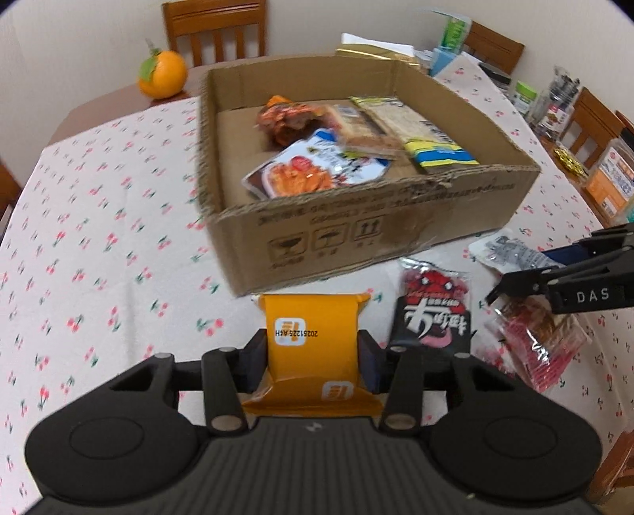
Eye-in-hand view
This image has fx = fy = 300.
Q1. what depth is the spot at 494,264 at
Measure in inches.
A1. Approximately 8.1 inches.

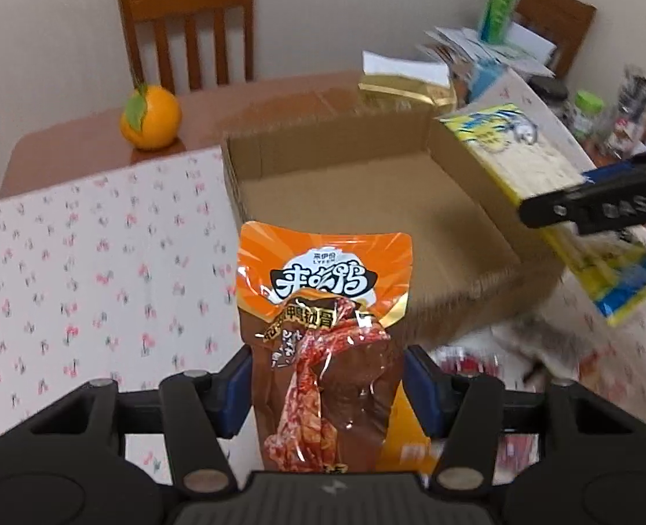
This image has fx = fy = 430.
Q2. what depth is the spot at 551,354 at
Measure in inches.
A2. Approximately 12.1 inches.

